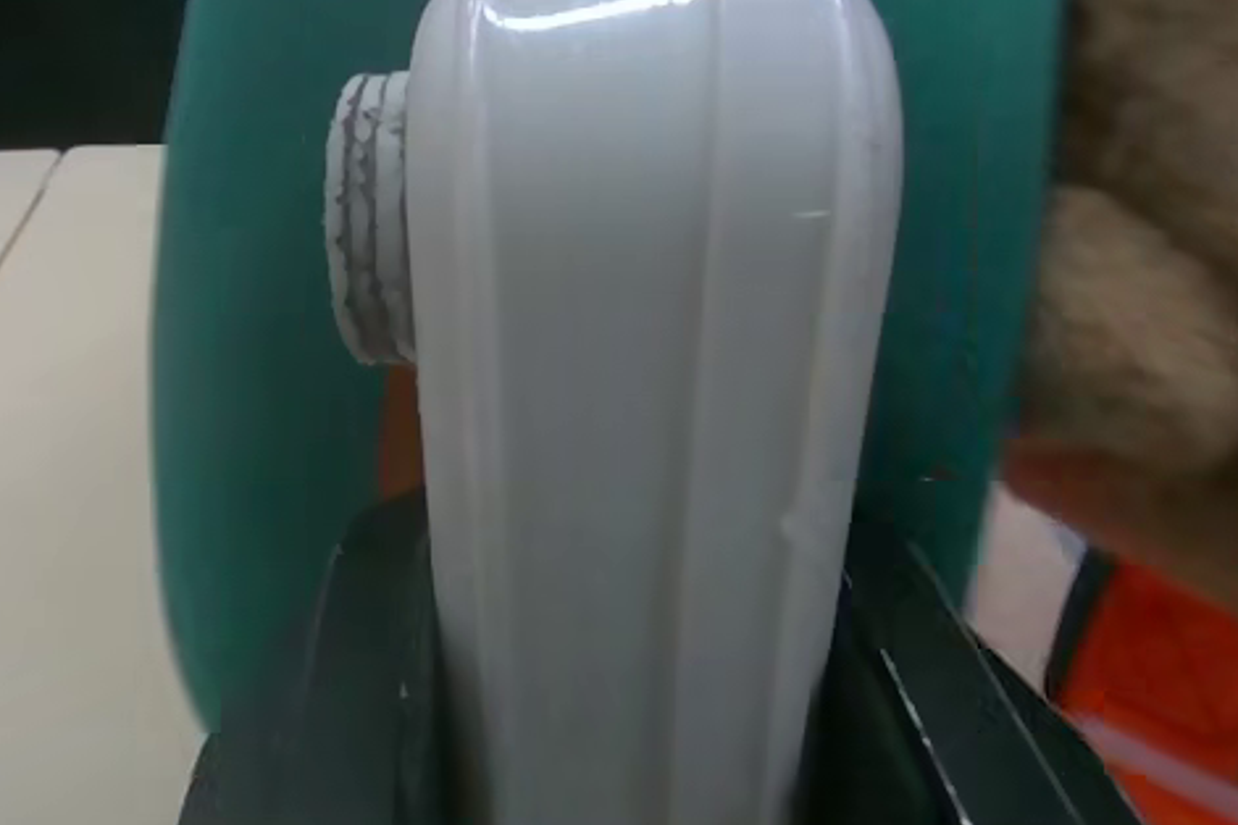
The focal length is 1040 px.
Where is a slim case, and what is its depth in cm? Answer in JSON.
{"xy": [645, 466], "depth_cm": 6.3}
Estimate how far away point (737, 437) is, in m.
0.06
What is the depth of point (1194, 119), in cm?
7.5
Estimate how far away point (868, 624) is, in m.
0.07
